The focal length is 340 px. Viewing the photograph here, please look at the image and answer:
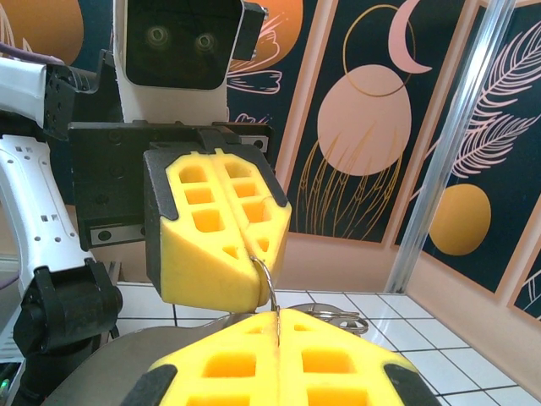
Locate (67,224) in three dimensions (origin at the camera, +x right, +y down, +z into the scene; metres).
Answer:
(-0.234, 0.021, 0.381)

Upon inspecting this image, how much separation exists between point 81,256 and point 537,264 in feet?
2.573

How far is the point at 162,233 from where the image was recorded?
0.357 feet

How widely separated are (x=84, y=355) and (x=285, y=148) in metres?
0.522

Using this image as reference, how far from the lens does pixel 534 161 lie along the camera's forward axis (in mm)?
673

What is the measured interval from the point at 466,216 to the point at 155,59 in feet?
2.763

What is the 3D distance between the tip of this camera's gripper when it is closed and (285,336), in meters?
0.020

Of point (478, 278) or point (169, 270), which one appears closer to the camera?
point (169, 270)

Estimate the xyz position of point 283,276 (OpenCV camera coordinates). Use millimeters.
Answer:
(33, 171, 821)

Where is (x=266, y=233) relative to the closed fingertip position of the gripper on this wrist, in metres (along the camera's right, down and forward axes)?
(-0.003, -0.025, 0.025)

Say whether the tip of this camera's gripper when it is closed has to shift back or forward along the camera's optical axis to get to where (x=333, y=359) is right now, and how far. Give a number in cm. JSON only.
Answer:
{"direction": "back", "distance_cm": 2.2}

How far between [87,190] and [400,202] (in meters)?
0.841

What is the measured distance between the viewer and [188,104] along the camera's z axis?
0.159 m

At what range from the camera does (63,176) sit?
1.850 feet

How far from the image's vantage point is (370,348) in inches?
2.71

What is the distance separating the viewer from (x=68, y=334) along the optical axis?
1.046ft

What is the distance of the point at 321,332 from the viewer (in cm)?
7.6

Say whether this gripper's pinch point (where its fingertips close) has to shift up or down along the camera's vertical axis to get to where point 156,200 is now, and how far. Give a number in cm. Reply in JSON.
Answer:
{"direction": "up", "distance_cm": 3.7}

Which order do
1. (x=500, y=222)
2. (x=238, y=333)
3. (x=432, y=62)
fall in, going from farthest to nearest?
(x=432, y=62), (x=500, y=222), (x=238, y=333)

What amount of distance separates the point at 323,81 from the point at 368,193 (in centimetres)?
29.5

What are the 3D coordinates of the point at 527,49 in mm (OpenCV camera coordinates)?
(553, -337, 710)

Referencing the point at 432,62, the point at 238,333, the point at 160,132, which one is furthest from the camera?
the point at 432,62

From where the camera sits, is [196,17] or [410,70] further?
[410,70]

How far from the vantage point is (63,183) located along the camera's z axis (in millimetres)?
568

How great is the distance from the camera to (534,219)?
660 millimetres

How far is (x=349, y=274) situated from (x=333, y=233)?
0.444ft

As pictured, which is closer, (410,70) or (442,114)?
(410,70)
